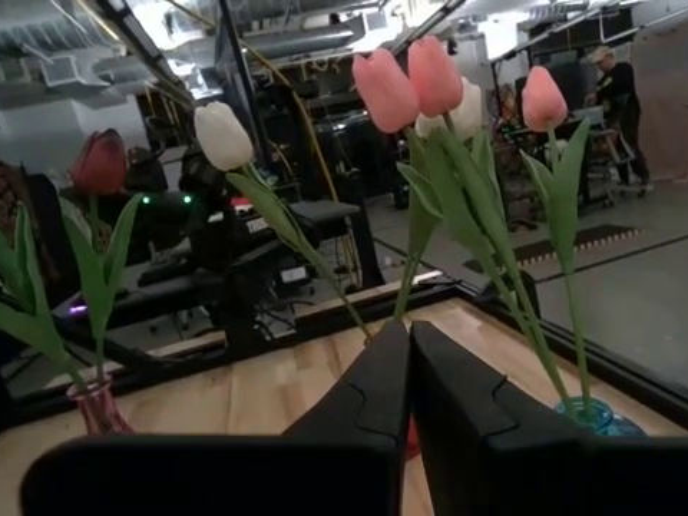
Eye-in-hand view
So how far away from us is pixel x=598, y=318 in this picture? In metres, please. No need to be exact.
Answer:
around 2.3 meters
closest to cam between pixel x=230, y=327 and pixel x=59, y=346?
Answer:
pixel x=59, y=346
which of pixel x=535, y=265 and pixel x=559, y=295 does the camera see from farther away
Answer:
pixel x=535, y=265
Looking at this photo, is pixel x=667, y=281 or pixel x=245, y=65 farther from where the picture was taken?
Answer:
pixel x=667, y=281
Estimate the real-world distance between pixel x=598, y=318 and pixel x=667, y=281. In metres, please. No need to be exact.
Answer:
around 0.6 meters
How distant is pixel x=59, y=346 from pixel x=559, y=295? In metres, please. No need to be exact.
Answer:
around 2.8 meters
